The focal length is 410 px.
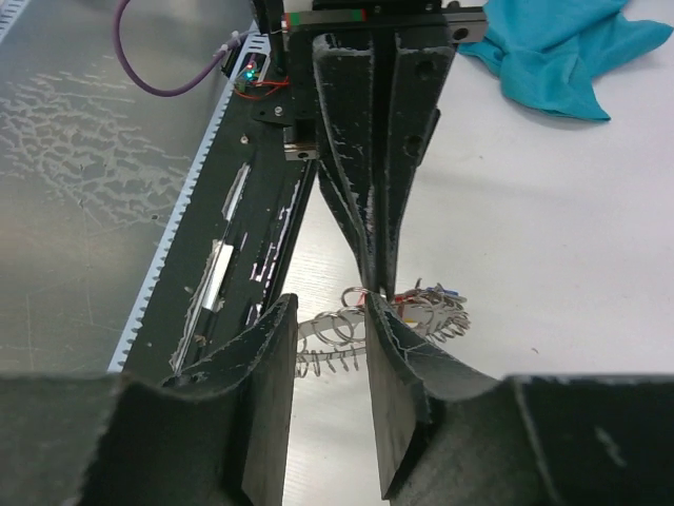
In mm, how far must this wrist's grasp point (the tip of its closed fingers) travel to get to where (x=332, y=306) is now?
254

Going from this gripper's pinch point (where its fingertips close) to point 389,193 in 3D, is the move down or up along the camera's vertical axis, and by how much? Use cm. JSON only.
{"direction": "up", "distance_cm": 4.4}

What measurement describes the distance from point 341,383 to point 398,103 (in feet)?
0.91

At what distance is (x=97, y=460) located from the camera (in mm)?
30

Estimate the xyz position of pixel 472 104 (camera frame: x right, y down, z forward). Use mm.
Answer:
(160, -176, 482)

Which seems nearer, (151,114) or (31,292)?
(31,292)

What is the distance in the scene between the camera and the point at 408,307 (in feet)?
0.72

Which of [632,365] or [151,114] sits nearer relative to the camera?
[632,365]

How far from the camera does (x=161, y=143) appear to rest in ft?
1.57

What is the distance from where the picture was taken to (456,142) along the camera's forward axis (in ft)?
1.52

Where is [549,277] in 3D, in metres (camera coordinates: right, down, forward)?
(0.208, 0.023, 0.401)

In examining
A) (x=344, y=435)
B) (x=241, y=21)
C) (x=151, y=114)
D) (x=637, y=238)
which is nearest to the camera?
(x=344, y=435)

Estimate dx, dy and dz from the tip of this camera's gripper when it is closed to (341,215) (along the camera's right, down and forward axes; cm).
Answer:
(0.4, -3.8, 7.6)

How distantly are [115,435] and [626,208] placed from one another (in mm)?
509

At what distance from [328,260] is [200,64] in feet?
1.04

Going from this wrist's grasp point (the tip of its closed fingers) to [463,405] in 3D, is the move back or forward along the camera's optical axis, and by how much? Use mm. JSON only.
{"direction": "back", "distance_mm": 105}

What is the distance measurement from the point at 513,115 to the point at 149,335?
0.46 meters

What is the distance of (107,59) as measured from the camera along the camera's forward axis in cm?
53.4

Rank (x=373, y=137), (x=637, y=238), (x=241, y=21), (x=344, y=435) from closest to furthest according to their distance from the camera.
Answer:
(x=373, y=137) < (x=344, y=435) < (x=637, y=238) < (x=241, y=21)

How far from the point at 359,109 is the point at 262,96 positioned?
0.37 meters

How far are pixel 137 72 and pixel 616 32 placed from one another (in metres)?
0.59

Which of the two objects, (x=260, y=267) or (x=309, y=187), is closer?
(x=260, y=267)

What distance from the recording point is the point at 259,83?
498 millimetres

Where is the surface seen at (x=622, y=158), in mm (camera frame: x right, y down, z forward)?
(313, -105, 446)

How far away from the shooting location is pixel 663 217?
41.8 centimetres

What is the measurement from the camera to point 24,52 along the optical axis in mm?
546

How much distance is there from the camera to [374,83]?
0.16 meters
